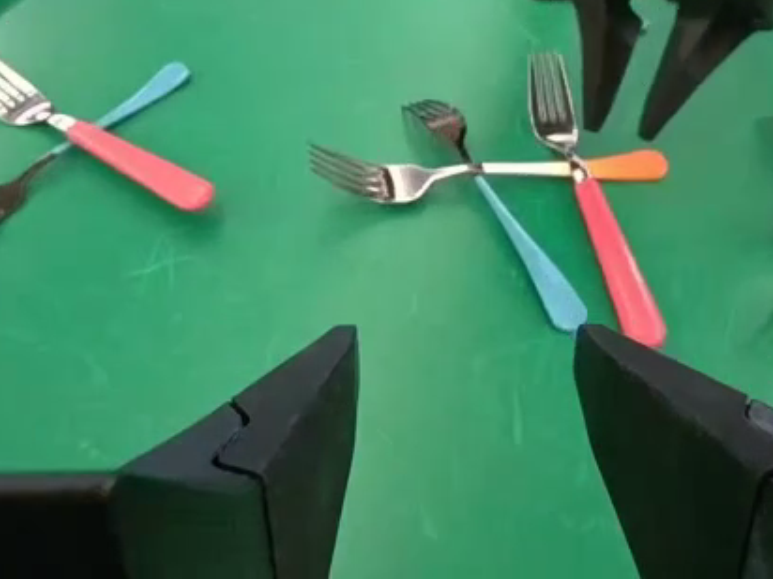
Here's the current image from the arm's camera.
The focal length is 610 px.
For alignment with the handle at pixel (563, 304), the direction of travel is right.
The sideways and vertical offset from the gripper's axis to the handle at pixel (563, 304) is 60 mm right and 67 mm down.
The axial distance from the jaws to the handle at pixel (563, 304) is 163 mm.
